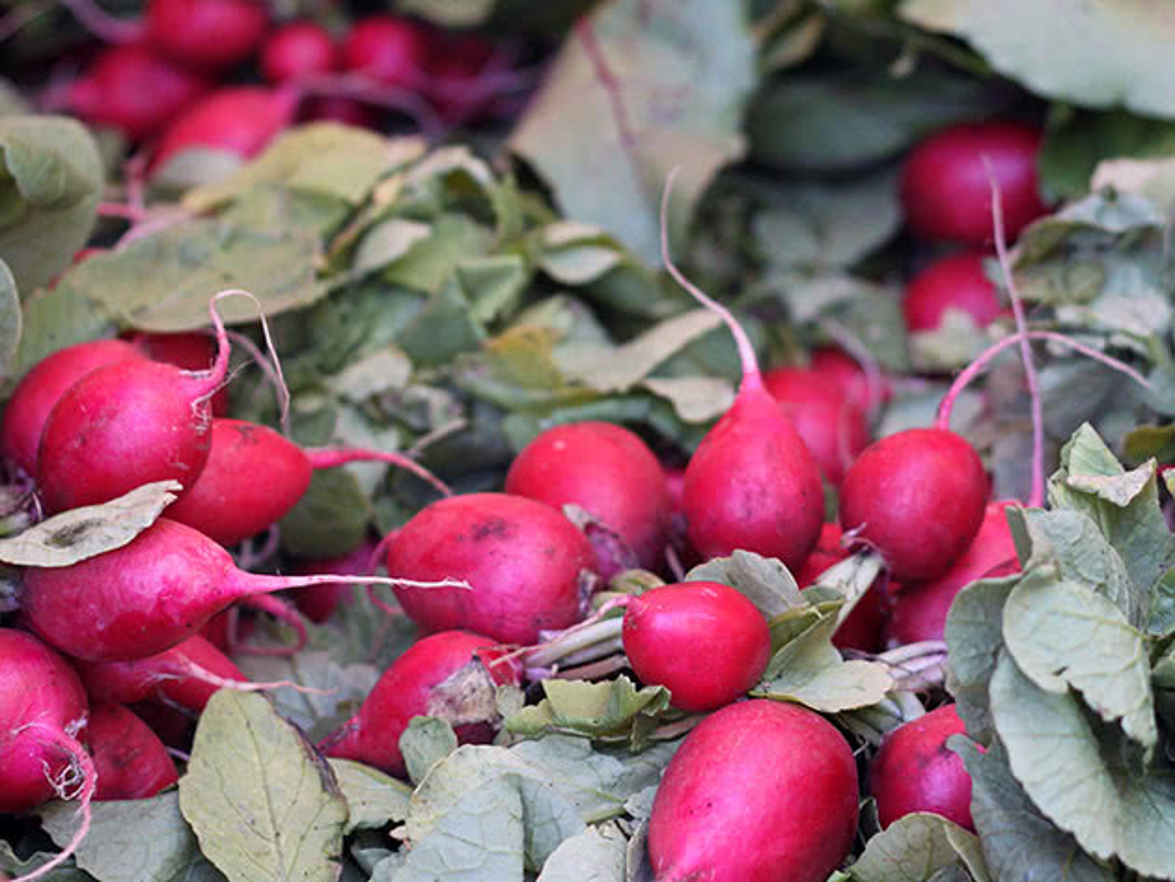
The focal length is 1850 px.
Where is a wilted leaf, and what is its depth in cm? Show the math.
Position in the image: (1082, 649)
Endpoints: (1015, 588), (1157, 730)
Apparent size = sqrt((1157 - 1015)^2 + (730 - 588)^2) = 201 px
Real size ≈ 4.0 cm
Depth = focal length * real size / apparent size = 1850 * 4.0 / 201 = 36.8 cm
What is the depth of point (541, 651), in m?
0.439
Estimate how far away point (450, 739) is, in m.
0.423
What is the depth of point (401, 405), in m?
0.553
